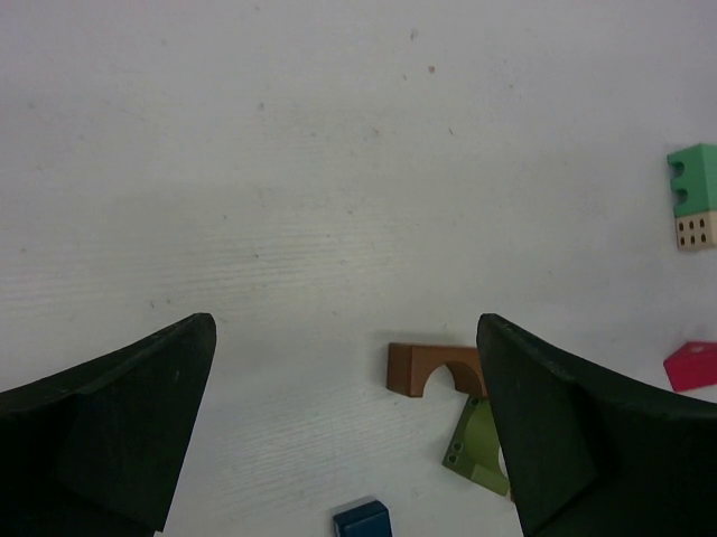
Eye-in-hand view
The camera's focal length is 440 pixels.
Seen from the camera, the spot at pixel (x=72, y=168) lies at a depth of 8.7 inches.
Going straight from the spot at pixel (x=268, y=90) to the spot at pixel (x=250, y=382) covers 6.8 inches.
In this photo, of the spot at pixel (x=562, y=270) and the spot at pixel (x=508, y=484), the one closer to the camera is the spot at pixel (x=508, y=484).
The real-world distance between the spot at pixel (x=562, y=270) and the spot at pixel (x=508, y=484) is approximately 6.6 inches.
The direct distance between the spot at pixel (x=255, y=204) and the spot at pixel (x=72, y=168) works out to 3.7 inches.
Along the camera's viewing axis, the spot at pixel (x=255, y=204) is 10.0 inches out.
